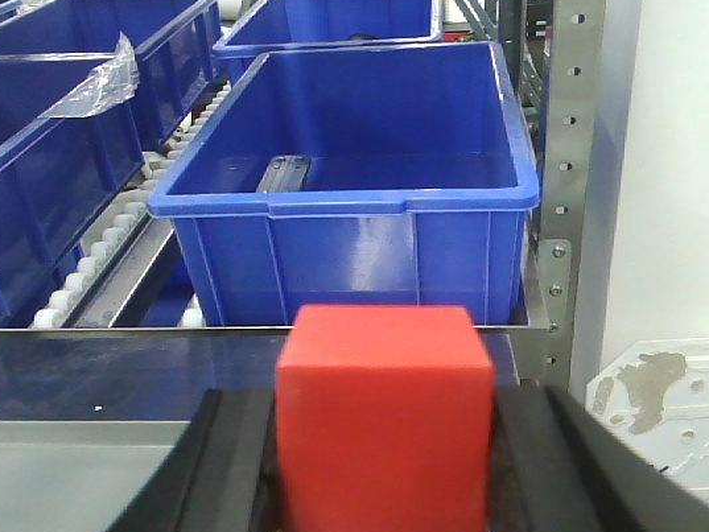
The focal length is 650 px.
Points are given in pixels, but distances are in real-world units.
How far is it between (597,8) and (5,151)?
2.073ft

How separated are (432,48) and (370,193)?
0.42 metres

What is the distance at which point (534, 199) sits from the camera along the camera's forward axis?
548mm

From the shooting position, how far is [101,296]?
743 millimetres

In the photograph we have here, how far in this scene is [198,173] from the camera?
26.62 inches

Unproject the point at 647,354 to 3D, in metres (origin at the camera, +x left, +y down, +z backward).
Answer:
(-0.388, 0.117, -0.857)

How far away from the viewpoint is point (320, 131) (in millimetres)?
983

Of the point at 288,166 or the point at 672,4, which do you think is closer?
the point at 672,4

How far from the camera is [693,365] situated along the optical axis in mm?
861

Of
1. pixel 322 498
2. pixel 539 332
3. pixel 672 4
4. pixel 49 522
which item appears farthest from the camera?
pixel 672 4

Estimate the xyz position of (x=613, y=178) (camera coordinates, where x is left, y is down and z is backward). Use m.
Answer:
(-0.322, -0.109, -0.803)

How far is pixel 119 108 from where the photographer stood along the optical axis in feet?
3.30

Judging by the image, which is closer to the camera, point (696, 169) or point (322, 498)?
point (322, 498)

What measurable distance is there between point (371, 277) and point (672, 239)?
1.396 feet

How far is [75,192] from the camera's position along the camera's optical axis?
887 millimetres

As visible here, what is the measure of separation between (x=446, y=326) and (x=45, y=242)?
0.80 m

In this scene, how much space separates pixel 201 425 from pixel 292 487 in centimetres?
1.7

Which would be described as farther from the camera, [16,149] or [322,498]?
[16,149]

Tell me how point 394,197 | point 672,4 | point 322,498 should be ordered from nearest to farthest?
point 322,498
point 394,197
point 672,4

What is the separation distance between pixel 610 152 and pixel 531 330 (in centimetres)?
30.6

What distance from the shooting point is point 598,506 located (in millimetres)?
80

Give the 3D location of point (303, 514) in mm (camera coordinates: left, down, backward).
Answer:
(8, 39, -104)

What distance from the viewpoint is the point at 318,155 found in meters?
1.00
